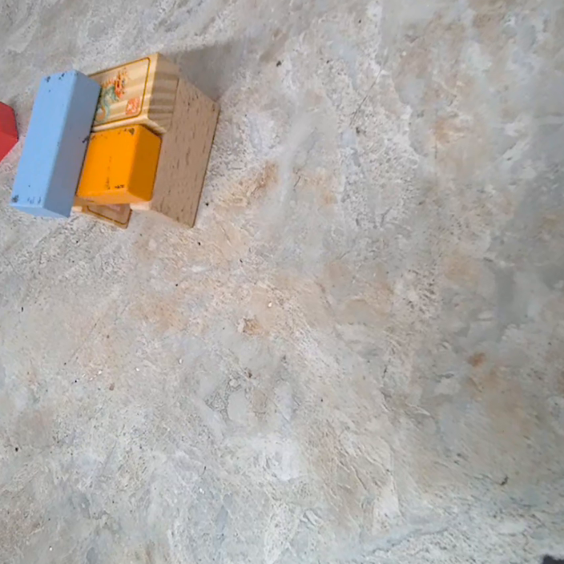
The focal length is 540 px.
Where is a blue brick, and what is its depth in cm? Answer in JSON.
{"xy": [56, 144], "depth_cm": 23.7}
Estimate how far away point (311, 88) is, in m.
0.238
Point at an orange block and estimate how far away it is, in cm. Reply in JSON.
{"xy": [119, 165], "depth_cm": 23.3}
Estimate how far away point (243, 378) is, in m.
0.228
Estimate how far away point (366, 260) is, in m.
0.206
